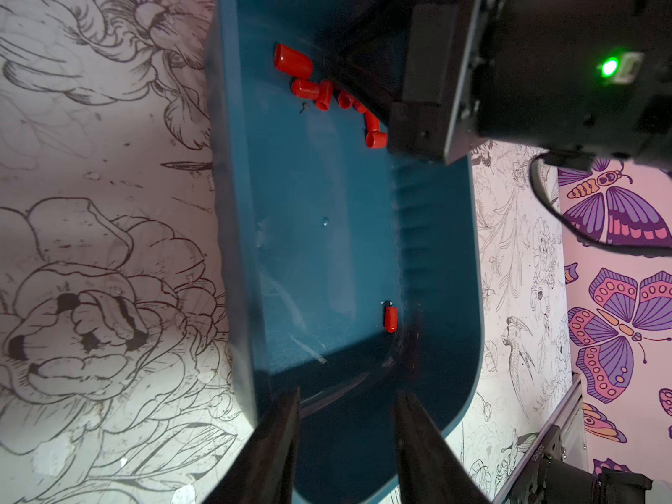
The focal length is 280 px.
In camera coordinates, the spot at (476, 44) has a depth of 85 millimeters.
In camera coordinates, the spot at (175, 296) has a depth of 138 millimeters.
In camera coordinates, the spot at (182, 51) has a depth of 143 millimeters.
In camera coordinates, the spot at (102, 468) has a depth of 120 millimeters.
